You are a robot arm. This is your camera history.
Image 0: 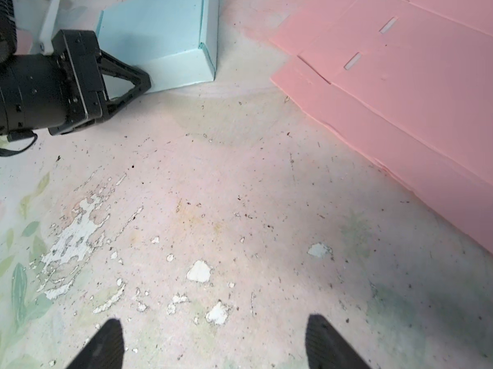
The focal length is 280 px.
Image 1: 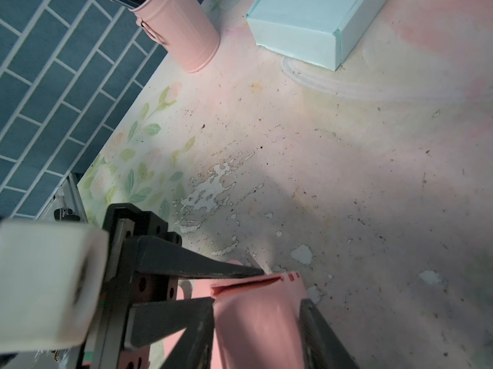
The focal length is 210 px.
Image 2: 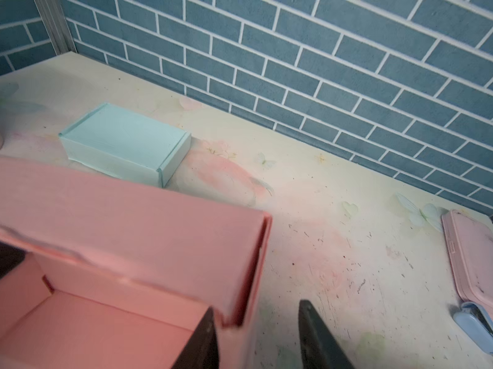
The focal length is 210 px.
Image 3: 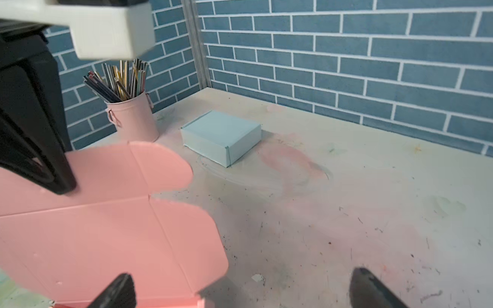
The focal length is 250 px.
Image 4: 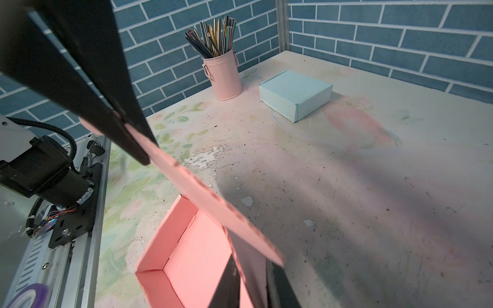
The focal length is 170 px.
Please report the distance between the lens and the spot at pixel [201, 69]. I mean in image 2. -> 517 mm.
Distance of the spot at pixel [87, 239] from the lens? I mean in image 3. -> 198 mm.
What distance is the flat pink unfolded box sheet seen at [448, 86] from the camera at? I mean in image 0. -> 246 mm.
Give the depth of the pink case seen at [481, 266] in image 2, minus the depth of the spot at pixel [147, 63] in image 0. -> 63 mm.
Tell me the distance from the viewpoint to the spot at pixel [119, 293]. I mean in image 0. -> 255 mm.
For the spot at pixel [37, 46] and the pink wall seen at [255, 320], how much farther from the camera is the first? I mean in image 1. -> 297 mm.
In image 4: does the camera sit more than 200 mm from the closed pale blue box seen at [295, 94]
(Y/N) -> Y.
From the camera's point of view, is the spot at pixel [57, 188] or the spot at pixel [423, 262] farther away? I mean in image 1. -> The spot at pixel [57, 188].
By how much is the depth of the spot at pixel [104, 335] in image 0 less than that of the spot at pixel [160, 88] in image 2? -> 451 mm.
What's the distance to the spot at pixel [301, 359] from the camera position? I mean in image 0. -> 210 mm.
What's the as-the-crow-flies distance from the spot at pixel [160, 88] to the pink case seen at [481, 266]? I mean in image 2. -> 749 mm.
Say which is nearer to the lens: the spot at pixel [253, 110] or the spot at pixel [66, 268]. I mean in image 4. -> The spot at pixel [66, 268].
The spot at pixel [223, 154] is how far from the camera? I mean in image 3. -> 502 mm.
